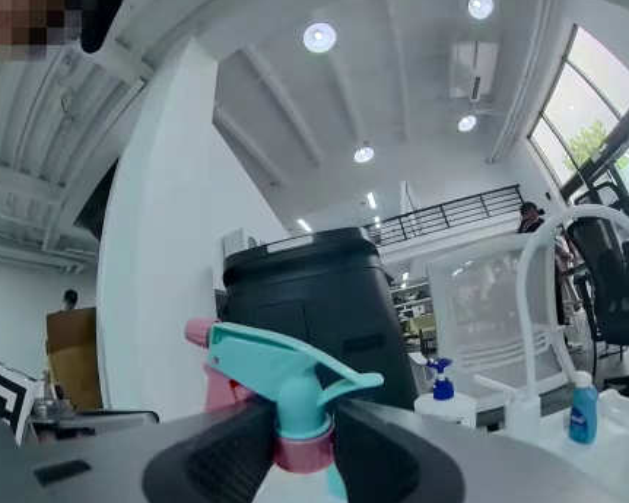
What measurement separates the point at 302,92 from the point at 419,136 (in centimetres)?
326.3

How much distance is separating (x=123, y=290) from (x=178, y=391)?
0.266m

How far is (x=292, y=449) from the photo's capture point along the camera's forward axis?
7.9 cm

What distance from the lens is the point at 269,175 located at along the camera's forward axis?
643.9 centimetres

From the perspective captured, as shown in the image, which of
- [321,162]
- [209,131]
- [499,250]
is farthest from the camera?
[321,162]

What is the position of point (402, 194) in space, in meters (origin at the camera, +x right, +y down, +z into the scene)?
(2.527, -1.699, 6.260)

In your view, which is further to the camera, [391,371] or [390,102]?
[390,102]

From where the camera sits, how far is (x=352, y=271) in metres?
0.629

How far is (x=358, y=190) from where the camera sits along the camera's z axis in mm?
6521

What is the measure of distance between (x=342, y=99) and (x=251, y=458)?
599.9 centimetres

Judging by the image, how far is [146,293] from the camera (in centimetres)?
39.3

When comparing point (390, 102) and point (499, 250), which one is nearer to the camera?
point (499, 250)

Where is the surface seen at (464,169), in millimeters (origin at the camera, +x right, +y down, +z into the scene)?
(4240, -2455, 5631)

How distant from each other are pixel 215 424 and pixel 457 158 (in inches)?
291.34

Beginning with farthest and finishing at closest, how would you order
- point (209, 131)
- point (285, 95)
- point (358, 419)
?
point (285, 95) > point (209, 131) > point (358, 419)

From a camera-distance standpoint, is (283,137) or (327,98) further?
(283,137)

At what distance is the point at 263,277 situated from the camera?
2.112 ft

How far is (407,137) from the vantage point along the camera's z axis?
18.679ft

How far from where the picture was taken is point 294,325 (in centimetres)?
57.5

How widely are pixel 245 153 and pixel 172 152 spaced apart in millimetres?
5604

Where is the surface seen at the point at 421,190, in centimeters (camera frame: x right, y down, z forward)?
(306.6, -184.1, 613.2)

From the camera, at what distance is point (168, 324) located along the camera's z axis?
0.418 metres

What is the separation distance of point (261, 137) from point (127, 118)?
4946mm
